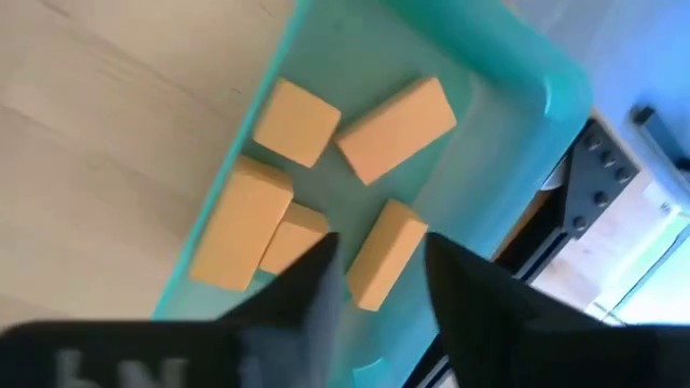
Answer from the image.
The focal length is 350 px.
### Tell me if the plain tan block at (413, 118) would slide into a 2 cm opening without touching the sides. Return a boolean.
False

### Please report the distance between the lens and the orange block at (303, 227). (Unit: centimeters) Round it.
Approx. 17 cm

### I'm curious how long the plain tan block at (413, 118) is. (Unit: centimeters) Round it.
Approx. 6 cm

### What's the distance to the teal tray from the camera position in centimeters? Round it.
Approx. 18 cm

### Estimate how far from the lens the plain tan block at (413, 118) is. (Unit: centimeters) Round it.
Approx. 18 cm

